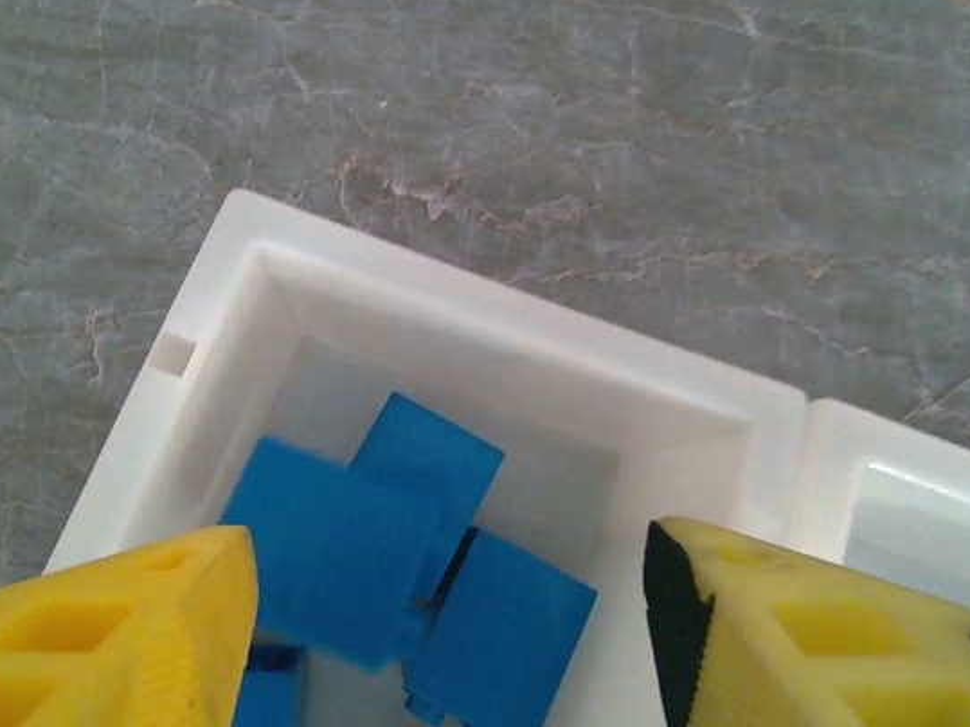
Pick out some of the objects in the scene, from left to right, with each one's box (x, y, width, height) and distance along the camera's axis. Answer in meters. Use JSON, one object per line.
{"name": "white plastic bin", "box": [49, 193, 757, 534], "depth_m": 0.178}
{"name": "blue block", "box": [221, 437, 218, 234], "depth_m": 0.140}
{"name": "blue block", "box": [232, 644, 76, 83], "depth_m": 0.154}
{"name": "blue block", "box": [351, 394, 153, 205], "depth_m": 0.169}
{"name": "blue block", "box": [405, 533, 191, 194], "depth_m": 0.158}

